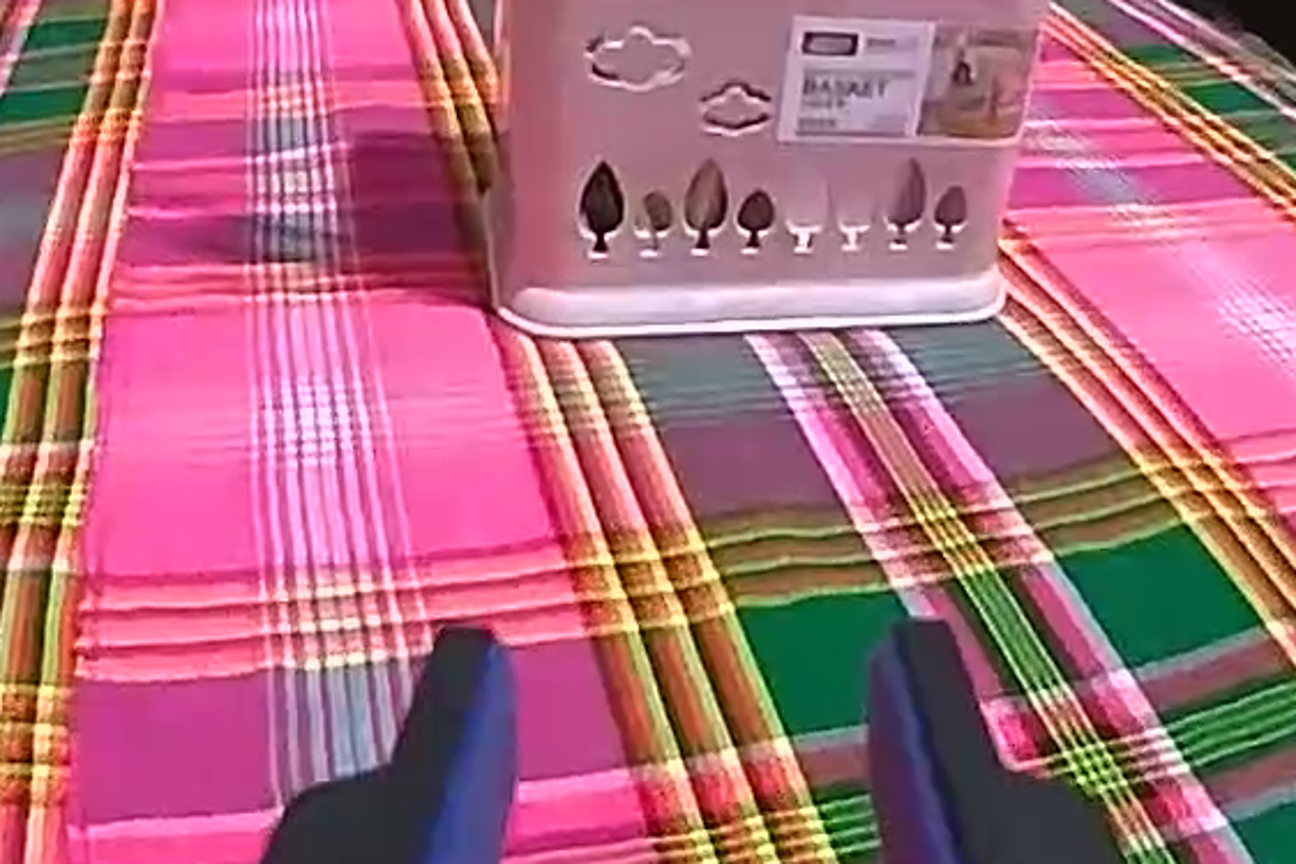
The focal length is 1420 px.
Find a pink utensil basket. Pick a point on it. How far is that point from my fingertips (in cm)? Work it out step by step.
Where the fingertips would meet: pixel (681, 668), depth ≈ 13.1 cm
Pink utensil basket: pixel (734, 137), depth ≈ 36.5 cm
Forward = object depth - fingertip depth = 36.5 - 13.1 = 23.4 cm
Right of the fingertips ≈ 1.3 cm
Down from the fingertips ≈ -7.7 cm
Total distance = √(forward² + right² + down²) = √(23.4² + 1.3² + (-7.7)²) = 24.7 cm
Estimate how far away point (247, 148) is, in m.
0.466
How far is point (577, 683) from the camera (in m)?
0.269
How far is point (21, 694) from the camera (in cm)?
24.8
